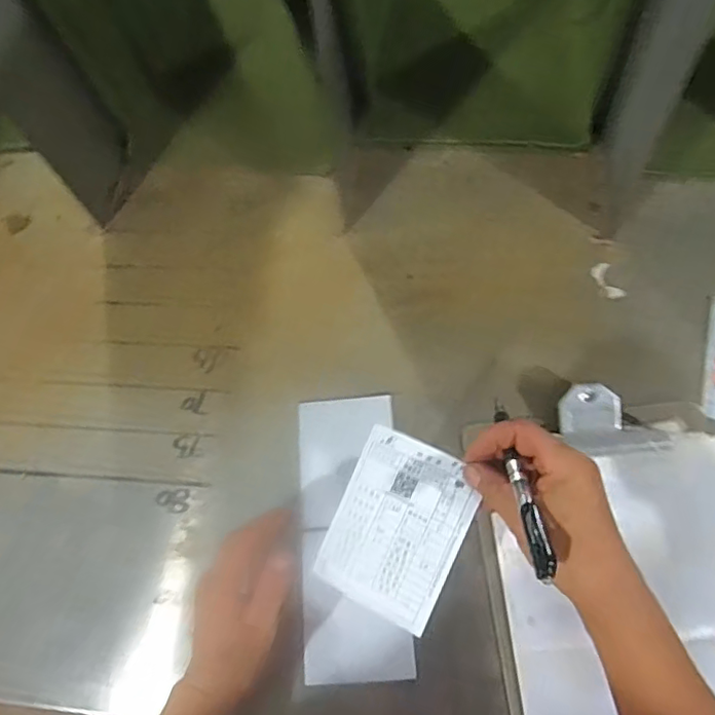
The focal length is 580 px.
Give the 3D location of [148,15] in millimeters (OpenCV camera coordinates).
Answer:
(-283, -463, 783)

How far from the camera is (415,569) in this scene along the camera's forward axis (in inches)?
16.45

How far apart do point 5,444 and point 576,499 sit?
1.820ft

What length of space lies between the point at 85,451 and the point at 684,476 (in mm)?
574

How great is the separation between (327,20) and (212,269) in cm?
28.5

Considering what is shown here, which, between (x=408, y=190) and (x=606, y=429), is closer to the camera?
(x=606, y=429)

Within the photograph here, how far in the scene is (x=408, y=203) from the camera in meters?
0.68

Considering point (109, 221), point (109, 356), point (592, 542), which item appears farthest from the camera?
point (109, 221)

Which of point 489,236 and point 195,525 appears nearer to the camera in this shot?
point 195,525

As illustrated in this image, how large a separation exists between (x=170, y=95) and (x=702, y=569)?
2.812ft

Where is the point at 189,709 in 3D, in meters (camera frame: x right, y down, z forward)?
(-0.117, 0.245, 0.402)

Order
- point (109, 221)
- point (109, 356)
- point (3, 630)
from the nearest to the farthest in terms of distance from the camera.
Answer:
point (3, 630) → point (109, 356) → point (109, 221)

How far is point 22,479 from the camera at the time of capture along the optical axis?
1.887ft

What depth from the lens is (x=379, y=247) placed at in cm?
66.4

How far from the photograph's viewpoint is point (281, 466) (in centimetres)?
56.6

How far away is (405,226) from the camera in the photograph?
2.202 feet

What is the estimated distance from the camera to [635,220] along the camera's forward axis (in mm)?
644

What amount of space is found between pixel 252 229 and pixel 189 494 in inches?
12.49

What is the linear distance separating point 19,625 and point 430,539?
39.7cm

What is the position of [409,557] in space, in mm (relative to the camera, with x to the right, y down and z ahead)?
(38, 146, 421)

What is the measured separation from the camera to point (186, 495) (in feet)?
1.84

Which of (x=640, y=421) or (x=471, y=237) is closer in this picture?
(x=640, y=421)

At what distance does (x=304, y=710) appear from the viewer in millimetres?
476
